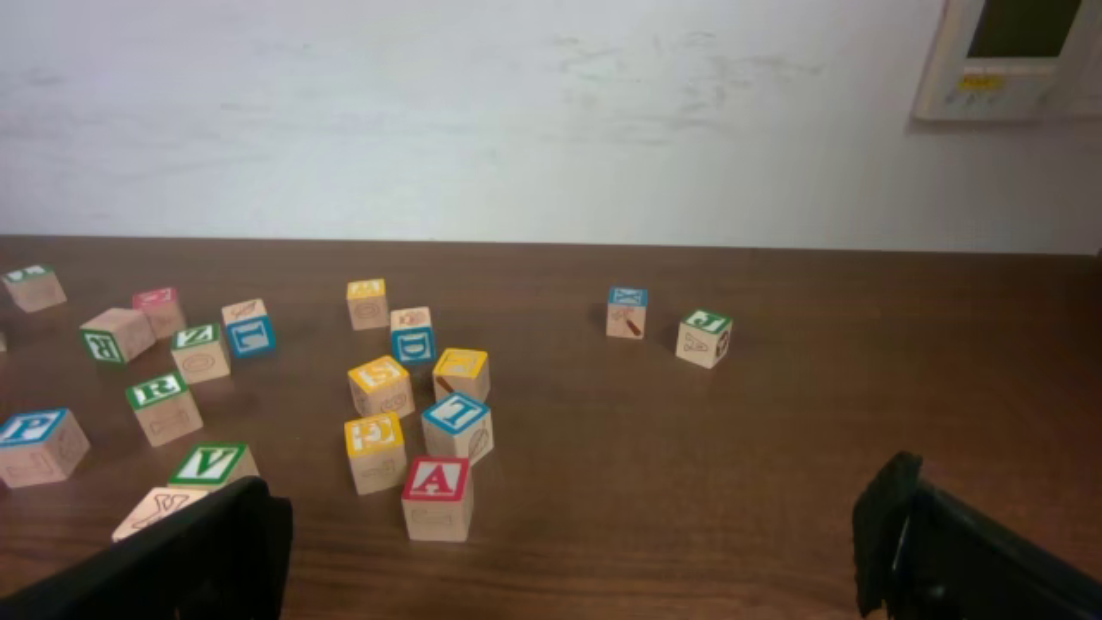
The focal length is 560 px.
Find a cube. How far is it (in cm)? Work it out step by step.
Location: (43, 441)
Edges: (37, 413), (47, 481)
Size in the image = sqrt((47 - 37)^2 + (481 - 413)^2) = 69 px
Actual size ≈ 4.0 cm
Depth = focal length * actual size / size in the image = 560 * 4.0 / 69 = 32.5 cm
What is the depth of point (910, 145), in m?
0.561
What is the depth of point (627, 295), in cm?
45.9
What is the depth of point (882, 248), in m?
0.619
